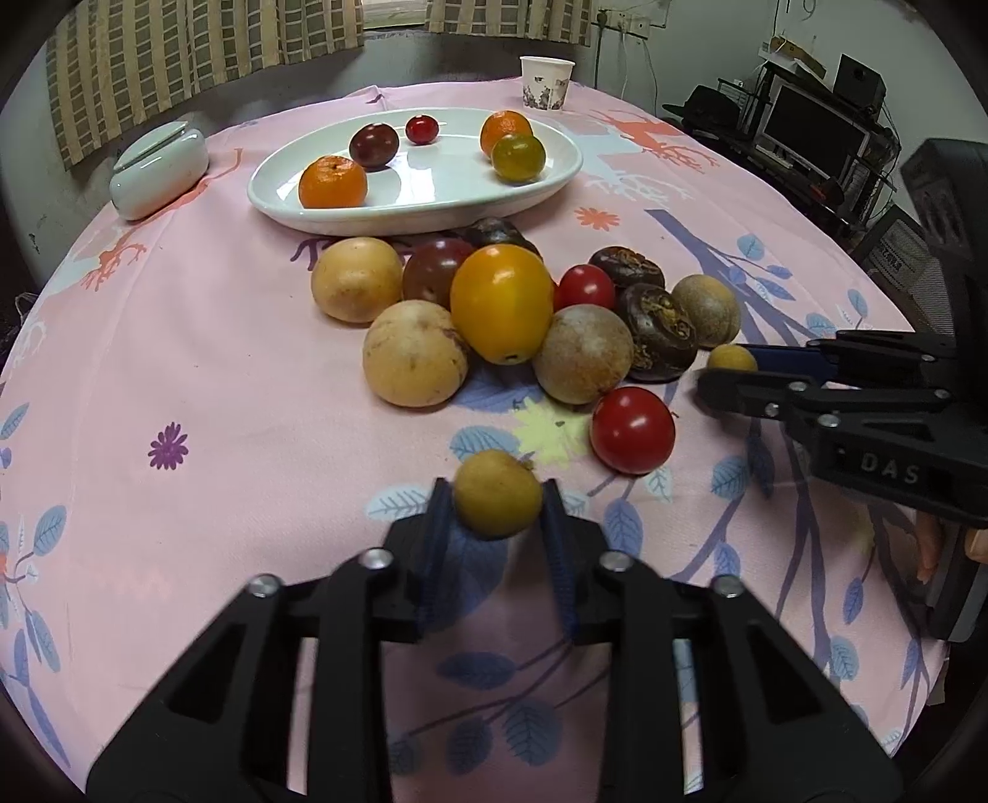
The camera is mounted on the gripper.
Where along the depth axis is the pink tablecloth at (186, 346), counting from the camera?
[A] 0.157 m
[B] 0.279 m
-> [A]
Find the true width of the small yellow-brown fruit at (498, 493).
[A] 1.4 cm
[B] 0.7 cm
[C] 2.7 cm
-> [C]
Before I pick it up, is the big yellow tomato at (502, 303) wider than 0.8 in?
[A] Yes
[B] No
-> [A]
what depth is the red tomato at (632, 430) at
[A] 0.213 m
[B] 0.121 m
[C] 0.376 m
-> [B]
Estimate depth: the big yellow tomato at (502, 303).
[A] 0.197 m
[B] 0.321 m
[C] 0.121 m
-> [C]
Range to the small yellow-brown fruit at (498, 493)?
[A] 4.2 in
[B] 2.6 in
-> [A]
